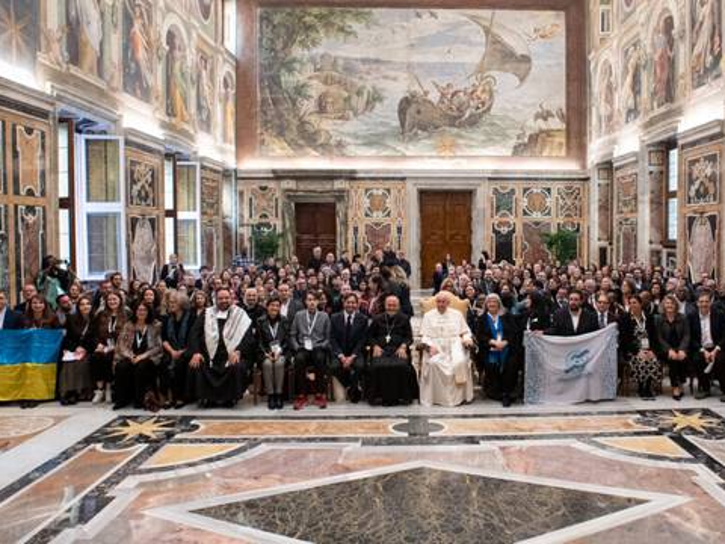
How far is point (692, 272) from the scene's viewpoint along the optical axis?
1431 cm

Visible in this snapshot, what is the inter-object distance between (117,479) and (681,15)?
1450 cm

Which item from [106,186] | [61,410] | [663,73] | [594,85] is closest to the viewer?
[61,410]

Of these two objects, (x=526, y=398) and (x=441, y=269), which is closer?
(x=526, y=398)

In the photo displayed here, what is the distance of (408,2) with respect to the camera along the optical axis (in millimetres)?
23029

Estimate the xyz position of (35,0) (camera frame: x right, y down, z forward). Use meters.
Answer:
(-4.91, -4.08, 11.03)

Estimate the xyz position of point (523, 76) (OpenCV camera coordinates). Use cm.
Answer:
(530, -644, 2312)

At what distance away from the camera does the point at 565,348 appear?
8419mm

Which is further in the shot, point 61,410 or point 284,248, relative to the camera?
point 284,248

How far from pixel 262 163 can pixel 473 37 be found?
318 inches

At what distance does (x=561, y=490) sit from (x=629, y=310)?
4530mm

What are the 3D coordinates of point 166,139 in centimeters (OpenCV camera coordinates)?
(-431, -292, 1603)

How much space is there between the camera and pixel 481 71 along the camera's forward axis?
23162mm

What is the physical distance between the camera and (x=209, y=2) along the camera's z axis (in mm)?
20337

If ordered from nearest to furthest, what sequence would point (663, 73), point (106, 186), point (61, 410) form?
point (61, 410)
point (106, 186)
point (663, 73)

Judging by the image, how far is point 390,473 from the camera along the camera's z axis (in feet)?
19.3

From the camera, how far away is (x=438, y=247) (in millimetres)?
23730

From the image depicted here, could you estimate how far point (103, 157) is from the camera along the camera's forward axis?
43.0 ft

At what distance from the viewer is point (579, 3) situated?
22732 millimetres

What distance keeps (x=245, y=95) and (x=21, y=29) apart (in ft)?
41.9

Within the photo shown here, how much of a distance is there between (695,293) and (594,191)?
10929mm

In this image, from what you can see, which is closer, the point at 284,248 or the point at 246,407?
the point at 246,407

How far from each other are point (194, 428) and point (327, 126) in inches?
674
